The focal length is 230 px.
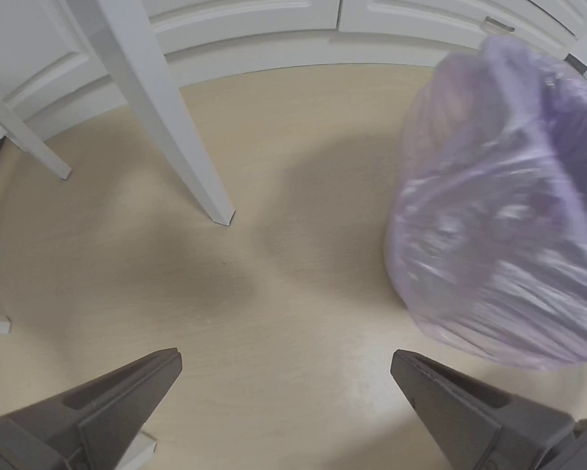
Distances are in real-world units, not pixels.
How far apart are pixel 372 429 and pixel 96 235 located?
19.06 inches

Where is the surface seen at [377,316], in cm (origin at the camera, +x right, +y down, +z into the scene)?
(10.5, 10.2, 27.5)

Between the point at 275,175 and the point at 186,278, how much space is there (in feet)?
0.630

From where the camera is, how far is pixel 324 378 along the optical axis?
249 mm

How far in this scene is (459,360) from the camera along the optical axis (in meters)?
0.253

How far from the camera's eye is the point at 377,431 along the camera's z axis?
0.739 feet

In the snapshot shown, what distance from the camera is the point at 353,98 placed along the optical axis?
1.312 feet

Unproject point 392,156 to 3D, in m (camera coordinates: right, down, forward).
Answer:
(0.162, -0.129, 0.355)

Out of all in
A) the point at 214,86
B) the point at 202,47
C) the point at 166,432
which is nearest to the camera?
the point at 166,432

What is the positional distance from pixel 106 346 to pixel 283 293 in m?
0.263

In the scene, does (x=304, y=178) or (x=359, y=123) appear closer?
(x=304, y=178)

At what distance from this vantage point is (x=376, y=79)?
42.4 centimetres

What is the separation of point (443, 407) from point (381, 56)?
0.599m

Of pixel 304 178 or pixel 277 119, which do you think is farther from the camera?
pixel 277 119

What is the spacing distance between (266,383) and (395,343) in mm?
166

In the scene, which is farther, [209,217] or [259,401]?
[209,217]

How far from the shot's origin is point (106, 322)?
25.7 centimetres

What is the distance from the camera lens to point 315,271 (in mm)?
292

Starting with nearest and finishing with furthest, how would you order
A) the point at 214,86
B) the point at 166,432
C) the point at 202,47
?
1. the point at 166,432
2. the point at 202,47
3. the point at 214,86

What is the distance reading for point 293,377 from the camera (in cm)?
24.9

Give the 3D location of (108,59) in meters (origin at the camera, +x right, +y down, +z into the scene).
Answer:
(-0.096, -0.094, 0.083)

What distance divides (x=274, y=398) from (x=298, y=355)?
0.061 m

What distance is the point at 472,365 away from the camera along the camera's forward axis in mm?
250
